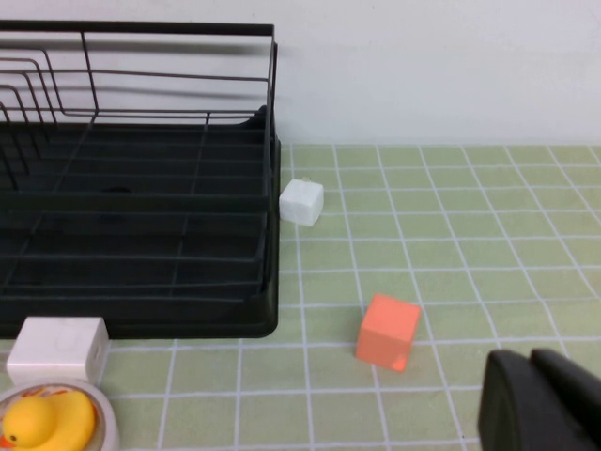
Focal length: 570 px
Prompt: How much extra depth does the surface at (596, 84) have over the surface at (496, 360)? Roughly is fine.
Response: 52 centimetres

Prompt: Let me check the distance from the white cube at (301, 201) to the orange cube at (388, 330). Roughly is fine.
Response: 17 centimetres

Prompt: Next: the surface at (485, 152) or the white cube at (301, 201), which is closer to the camera?
Response: the white cube at (301, 201)

